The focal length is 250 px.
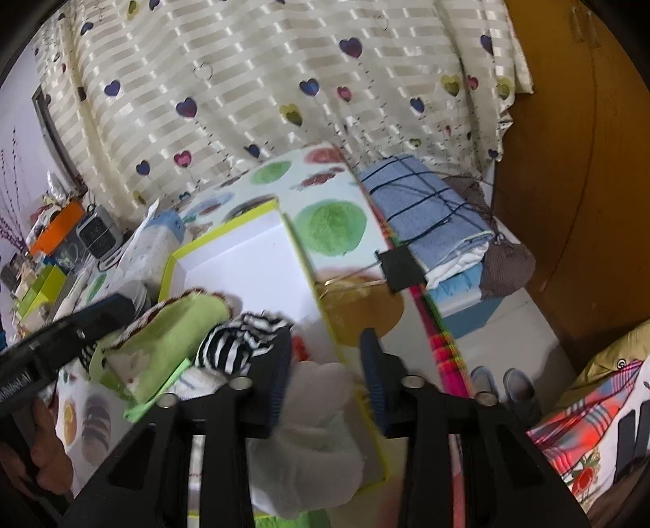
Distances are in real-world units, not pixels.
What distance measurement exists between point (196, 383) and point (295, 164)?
0.398 meters

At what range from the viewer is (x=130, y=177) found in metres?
0.520

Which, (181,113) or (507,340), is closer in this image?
(181,113)

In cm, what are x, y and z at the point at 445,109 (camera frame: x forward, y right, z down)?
(55.6, 36.1, -48.0)

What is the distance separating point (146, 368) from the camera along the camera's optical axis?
12.4 centimetres

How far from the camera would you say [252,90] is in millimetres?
480

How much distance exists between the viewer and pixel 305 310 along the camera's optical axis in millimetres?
198

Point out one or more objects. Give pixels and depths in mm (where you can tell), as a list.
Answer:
- white cloth (321, 410)
- striped roll (240, 341): 143 mm

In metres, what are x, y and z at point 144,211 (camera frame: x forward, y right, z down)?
(0.611, -0.555, -0.187)

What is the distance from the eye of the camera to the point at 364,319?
181mm

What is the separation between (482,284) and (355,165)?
0.461m

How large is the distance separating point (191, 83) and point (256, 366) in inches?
26.54

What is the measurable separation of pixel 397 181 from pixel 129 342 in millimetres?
621

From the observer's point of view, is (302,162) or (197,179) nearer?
(302,162)

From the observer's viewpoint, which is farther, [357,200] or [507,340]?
[507,340]

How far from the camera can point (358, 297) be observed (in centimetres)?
19.6

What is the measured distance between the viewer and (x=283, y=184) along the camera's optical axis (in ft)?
1.239

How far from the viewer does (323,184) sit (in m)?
0.337
